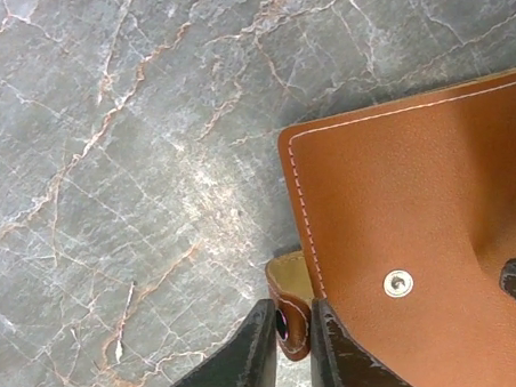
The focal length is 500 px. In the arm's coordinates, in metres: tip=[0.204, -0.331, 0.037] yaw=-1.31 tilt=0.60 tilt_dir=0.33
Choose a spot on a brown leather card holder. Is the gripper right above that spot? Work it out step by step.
Brown leather card holder: at (417, 177)
Going straight down, the gripper lands at: (292, 312)
Error right in the image: about 0.036 m
Error up in the image: about 0.040 m
Image right, in the arm's axes = (cos(yaw), sin(yaw)) = (cos(-1.31), sin(-1.31)) = (0.258, -0.966)
Image up, in the arm's axes = (-sin(yaw), cos(yaw)) = (0.966, 0.258)
Move = error right * image right + error up * image up = 0.036 * (0.258, -0.966) + 0.040 * (0.966, 0.258) = (0.048, -0.024) m
New position = tip + move = (0.204, -0.331) + (0.048, -0.024) = (0.252, -0.355) m
Length of the move = sqrt(0.048^2 + (-0.024)^2) = 0.054 m
Lined up (within 0.02 m)? 0.054 >= 0.02, so no
